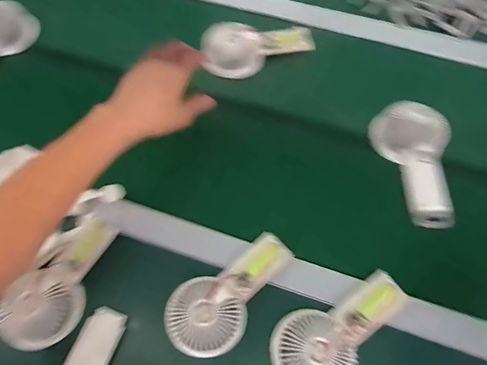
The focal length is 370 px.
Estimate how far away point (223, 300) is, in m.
0.41
